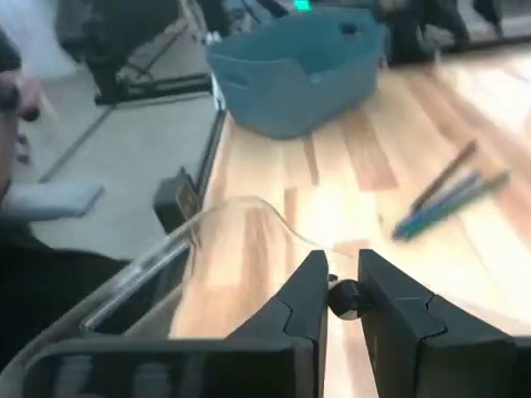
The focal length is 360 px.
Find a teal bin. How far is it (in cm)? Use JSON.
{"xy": [295, 67], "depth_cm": 45.2}
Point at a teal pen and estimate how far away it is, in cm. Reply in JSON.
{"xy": [430, 216], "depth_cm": 37.8}
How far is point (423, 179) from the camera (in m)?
0.435
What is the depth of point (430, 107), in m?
0.593
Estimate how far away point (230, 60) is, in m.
0.476
